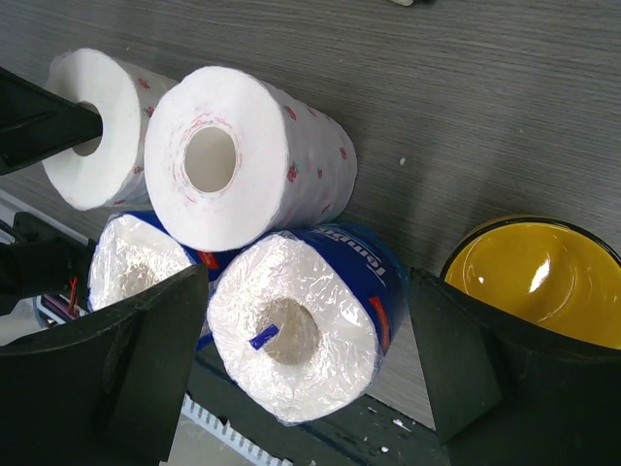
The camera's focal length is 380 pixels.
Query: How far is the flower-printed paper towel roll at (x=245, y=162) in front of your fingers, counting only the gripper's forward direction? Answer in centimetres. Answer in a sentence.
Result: The along-axis distance from the fingertips to the flower-printed paper towel roll at (x=245, y=162) works out to 8.4 centimetres.
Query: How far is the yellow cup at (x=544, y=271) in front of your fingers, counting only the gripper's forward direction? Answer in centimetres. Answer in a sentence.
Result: The along-axis distance from the fingertips to the yellow cup at (x=544, y=271) works out to 5.9 centimetres.
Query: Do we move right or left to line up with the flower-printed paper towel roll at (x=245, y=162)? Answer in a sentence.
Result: The lateral correction needed for the flower-printed paper towel roll at (x=245, y=162) is to the left.
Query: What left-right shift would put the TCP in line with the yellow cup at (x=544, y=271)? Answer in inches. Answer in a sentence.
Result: The lateral offset of the yellow cup at (x=544, y=271) from the gripper fingertips is 6.2 inches right.
